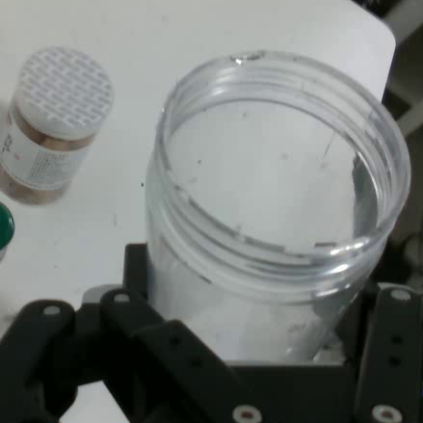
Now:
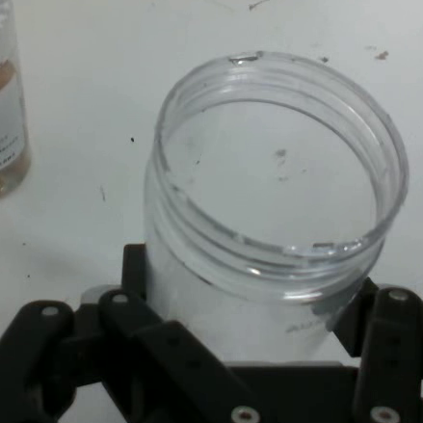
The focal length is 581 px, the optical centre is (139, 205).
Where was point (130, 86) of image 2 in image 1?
[149, 142]
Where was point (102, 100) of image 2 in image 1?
[127, 148]
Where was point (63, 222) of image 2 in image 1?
[85, 233]
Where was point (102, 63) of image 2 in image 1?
[133, 119]
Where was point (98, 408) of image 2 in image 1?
hidden
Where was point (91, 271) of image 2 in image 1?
[98, 273]
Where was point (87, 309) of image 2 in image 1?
on the gripper
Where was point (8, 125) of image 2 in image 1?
[77, 165]
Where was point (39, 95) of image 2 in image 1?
hidden
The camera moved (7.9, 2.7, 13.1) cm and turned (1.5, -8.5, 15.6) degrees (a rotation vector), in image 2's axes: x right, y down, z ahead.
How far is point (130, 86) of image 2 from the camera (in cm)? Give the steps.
Match in image 1: (149, 142)
Lens distortion: small
Corrected for the turn = (149, 142) rotated by (-1.5, 8.5, -15.6) degrees = (219, 144)
Parallax in x = 219 - 130 = 89 px
Pixels from centre = 219 - 139 = 80 px
Depth = (focal length × move right - pixels from centre × move ahead) / parallax = (581 × 7.9 - 80 × 13.1) / 89 = (4589.9 - 1048) / 89 = 3541.9 / 89 = 39.8 cm
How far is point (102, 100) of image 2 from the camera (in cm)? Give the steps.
Match in image 1: (127, 148)
Lens distortion: small
Corrected for the turn = (127, 148) rotated by (-1.5, 8.5, -15.6) degrees = (200, 156)
Parallax in x = 200 - 102 = 98 px
Pixels from centre = 200 - 139 = 61 px
Depth = (focal length × move right - pixels from centre × move ahead) / parallax = (581 × 7.9 - 61 × 13.1) / 98 = (4589.9 - 799.1) / 98 = 3790.8 / 98 = 38.7 cm
